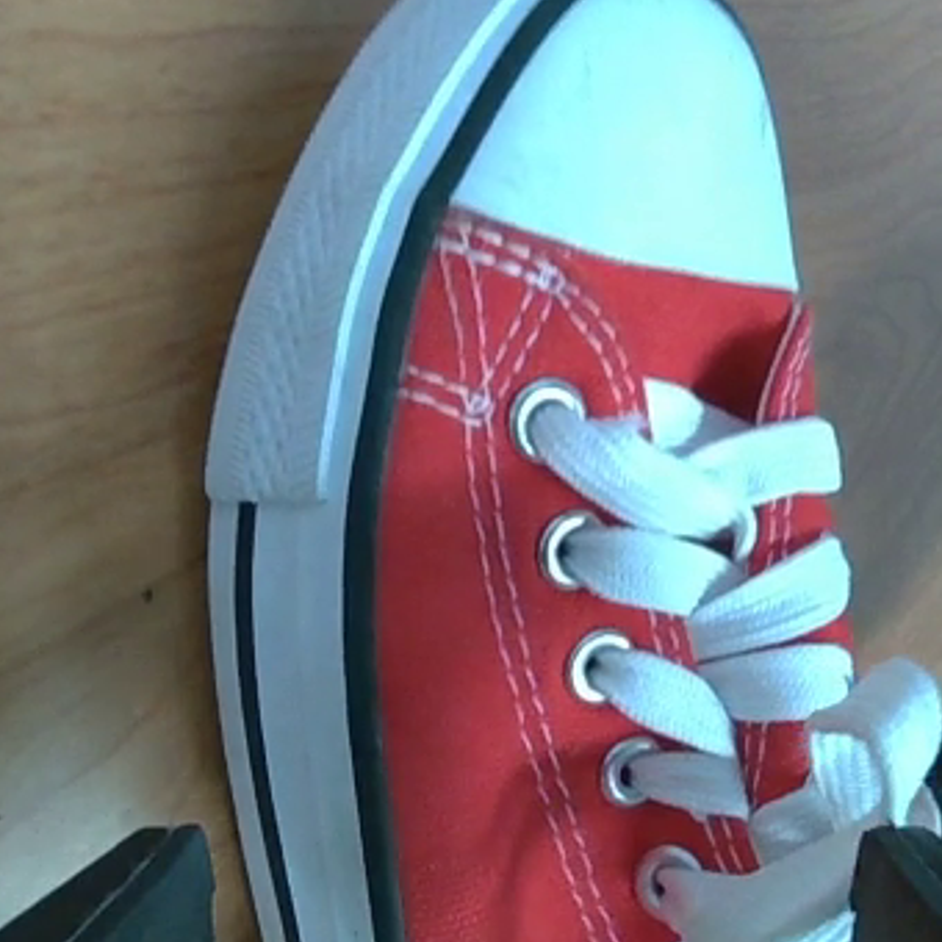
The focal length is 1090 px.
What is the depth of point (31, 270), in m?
0.120
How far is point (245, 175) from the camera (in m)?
0.142
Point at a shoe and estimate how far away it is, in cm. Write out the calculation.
Location: (566, 768)
Opposite edges: (211, 587), (829, 530)
Apparent size = sqrt((829 - 211)**2 + (587 - 530)**2) = 621 px
True size ~ 8.2 cm
Depth = focal length * true size / apparent size = 1090 * 8.2 / 621 = 14.4 cm
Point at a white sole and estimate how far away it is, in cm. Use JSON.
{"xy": [295, 386], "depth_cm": 12.0}
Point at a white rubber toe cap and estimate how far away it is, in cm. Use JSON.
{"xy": [627, 150], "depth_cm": 13.2}
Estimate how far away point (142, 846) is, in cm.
8.7
